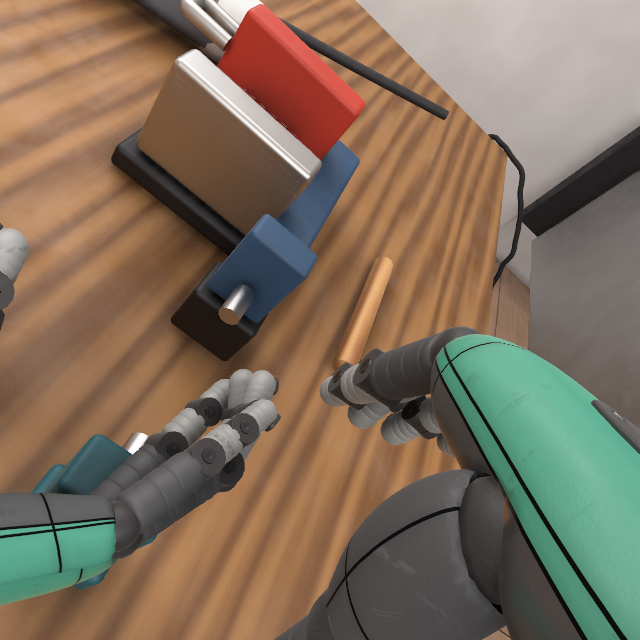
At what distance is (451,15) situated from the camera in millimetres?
1753

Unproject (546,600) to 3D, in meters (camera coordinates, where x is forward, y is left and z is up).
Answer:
(0.072, -0.032, -0.040)

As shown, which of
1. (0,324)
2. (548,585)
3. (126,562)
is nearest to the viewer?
(548,585)

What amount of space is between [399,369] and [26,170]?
15.24 inches

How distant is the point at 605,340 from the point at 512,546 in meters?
1.36

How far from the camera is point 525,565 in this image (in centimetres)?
7.8

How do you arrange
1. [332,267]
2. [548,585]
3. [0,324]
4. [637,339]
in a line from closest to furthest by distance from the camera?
[548,585] < [0,324] < [332,267] < [637,339]

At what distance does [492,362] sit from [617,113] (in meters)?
2.09

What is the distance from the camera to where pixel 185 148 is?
437 mm

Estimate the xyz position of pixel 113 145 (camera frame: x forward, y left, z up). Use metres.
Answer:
(0.475, 0.194, 0.164)

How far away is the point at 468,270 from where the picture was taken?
2.538 feet

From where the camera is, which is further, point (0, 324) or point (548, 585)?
point (0, 324)

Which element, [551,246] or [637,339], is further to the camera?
[551,246]

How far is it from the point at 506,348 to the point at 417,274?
1.873 ft

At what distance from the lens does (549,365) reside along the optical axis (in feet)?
0.40

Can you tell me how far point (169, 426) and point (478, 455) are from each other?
173 mm

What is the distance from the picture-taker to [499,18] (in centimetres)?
171.6

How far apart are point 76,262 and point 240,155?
15.7 centimetres

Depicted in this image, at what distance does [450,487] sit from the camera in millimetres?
95

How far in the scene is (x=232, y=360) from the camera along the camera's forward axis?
0.44 metres

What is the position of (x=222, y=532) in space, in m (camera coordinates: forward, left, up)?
(0.365, 0.070, -0.153)

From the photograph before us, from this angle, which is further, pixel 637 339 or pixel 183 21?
pixel 637 339

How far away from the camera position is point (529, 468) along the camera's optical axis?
8.7 cm
